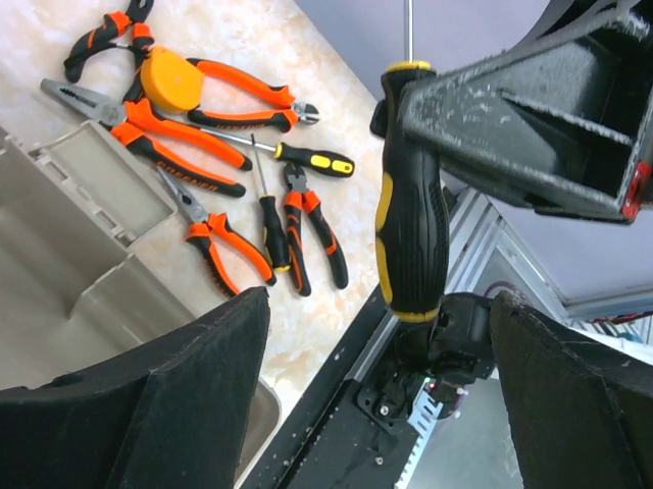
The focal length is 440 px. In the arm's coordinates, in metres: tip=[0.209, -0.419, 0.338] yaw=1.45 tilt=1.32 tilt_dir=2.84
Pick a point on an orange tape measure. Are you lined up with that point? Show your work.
Orange tape measure: at (170, 80)
Going straight down, the gripper lands at: (169, 377)
Offset right in the picture ≈ -0.056 m
Offset up in the picture ≈ 0.278 m
Picture right, in the arm's axes = (cos(yaw), sin(yaw)) = (cos(1.45), sin(1.45)) = (0.121, 0.993)
Picture up, in the arm's axes = (-sin(yaw), cos(yaw)) = (-0.993, 0.121)
Move = offset right × picture right + offset up × picture up = -0.056 × (0.121, 0.993) + 0.278 × (-0.993, 0.121) = (-0.283, -0.022) m
Target = tip + move = (0.209, -0.419) + (-0.283, -0.022) = (-0.074, -0.441) m
Length of the move = √((-0.283)² + (-0.022)²) = 0.284 m
Lined up (within 0.02 m)? 0.284 ≥ 0.02, so no
